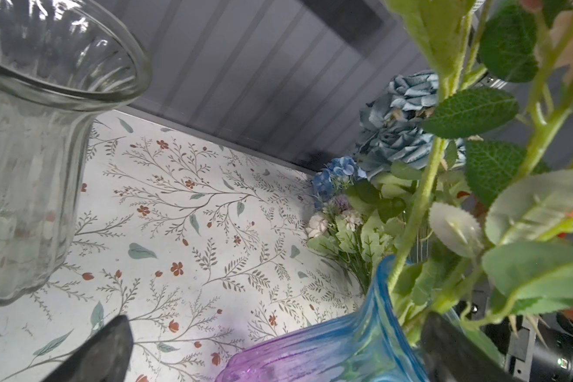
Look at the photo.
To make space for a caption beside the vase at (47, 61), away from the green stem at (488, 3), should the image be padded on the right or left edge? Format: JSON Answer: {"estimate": "left"}
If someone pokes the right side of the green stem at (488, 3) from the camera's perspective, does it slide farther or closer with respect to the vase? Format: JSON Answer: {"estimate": "closer"}
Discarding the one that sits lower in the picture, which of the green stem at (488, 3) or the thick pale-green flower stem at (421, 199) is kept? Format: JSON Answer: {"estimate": "the green stem"}
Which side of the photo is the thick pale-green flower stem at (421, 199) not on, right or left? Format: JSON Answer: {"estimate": "left"}
